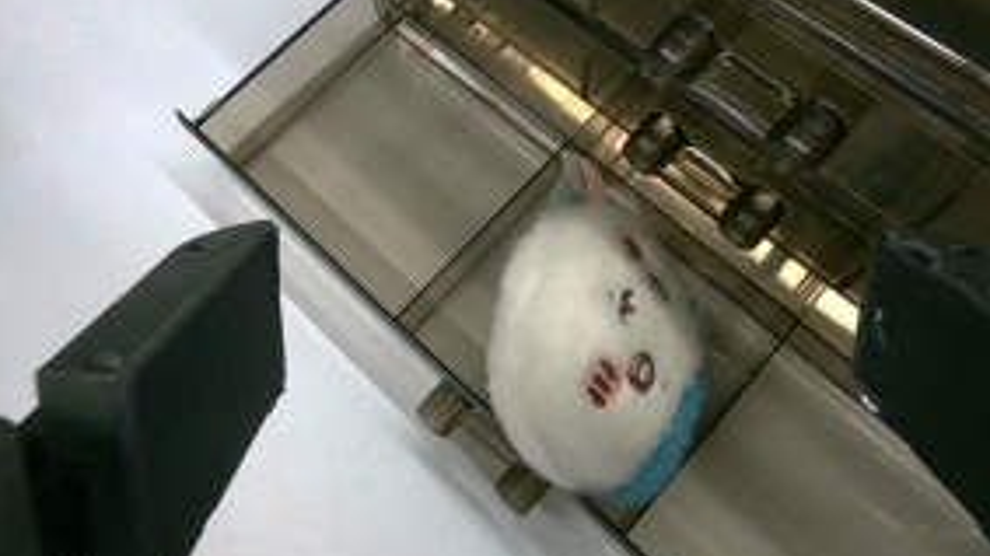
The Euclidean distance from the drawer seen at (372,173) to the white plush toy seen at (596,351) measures 9.8 centimeters.
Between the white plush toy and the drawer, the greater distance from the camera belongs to the drawer.
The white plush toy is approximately 4.7 centimeters in width.
